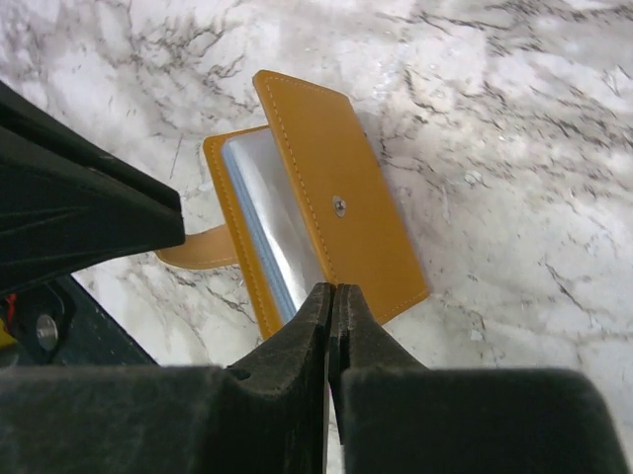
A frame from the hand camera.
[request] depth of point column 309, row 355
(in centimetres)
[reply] Around 8.6 centimetres
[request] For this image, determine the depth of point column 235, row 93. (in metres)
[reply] Around 0.267 metres
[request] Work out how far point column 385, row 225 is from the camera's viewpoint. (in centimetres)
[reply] Around 19.4 centimetres
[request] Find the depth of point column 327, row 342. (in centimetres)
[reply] Around 9.9 centimetres
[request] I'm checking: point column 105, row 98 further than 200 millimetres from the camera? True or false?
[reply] True
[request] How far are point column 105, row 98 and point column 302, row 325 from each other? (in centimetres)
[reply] Around 30.7 centimetres
